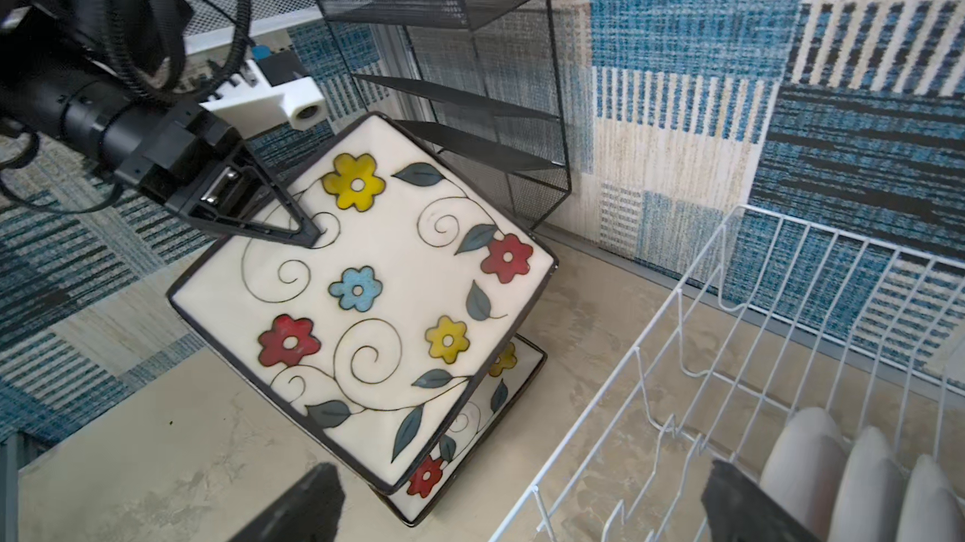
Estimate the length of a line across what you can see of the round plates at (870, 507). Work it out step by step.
Actual size ≈ 3.0 cm
Opposite edges: (835, 501), (899, 513)
Size in the image = √((899 − 835)² + (513 − 501)²) = 65 px
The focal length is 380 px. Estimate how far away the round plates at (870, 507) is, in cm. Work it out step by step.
Distance from the camera = focal length × actual size ÷ size in the image = 380 × 3.0 ÷ 65 = 17.5 cm
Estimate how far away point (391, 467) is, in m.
0.267
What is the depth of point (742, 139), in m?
0.414
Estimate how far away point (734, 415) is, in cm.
40.2
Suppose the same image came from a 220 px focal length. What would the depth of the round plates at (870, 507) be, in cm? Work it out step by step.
Distance from the camera = focal length × actual size ÷ size in the image = 220 × 3.0 ÷ 65 = 10.2 cm
